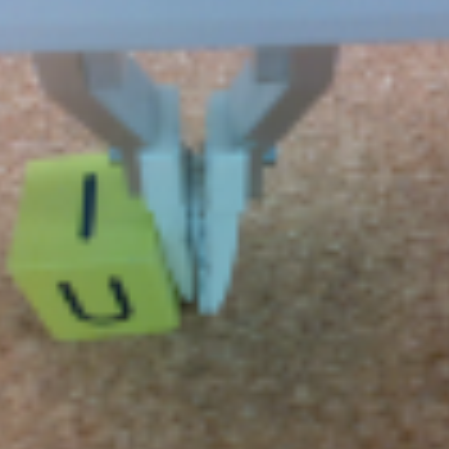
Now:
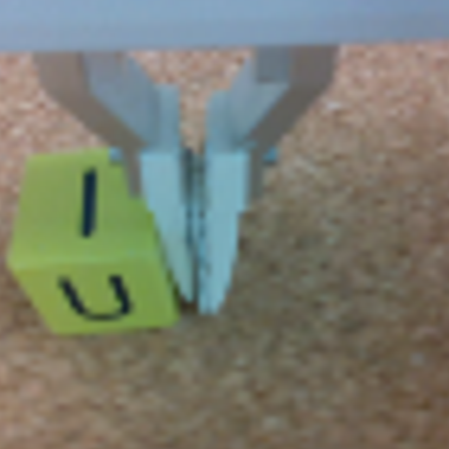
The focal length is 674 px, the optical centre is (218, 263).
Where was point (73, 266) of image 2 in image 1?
moved
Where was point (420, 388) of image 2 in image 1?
[241, 440]
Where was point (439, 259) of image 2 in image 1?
[298, 308]
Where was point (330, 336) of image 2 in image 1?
[169, 376]
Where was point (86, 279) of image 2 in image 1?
moved
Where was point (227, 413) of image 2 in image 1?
[47, 443]
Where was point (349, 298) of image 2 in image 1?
[199, 338]
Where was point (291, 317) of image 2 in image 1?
[137, 352]
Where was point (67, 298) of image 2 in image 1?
moved
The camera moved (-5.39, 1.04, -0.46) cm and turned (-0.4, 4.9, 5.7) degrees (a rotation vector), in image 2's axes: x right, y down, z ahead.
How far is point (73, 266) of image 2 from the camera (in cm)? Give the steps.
Same point in image 1: it moved, so can't triangulate
Depth ≈ 17.1 cm
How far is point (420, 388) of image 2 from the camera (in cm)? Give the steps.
Same point in image 1: (241, 440)
Lens distortion: small
Without the rotation = (241, 440) rotated by (0.4, -4.9, -5.7) degrees = (201, 435)
Disparity in x = 201 - 420 = -219 px
Pixels from centre = 201 - 218 = -17 px
Depth = (focal length × move right - pixels from centre × move ahead) / disparity = (674 × (-5.39) - (-17) × (-0.46)) / (-219) = (-3632.86 - 7.82) / (-219) = -3640.68 / (-219) = 16.6 cm
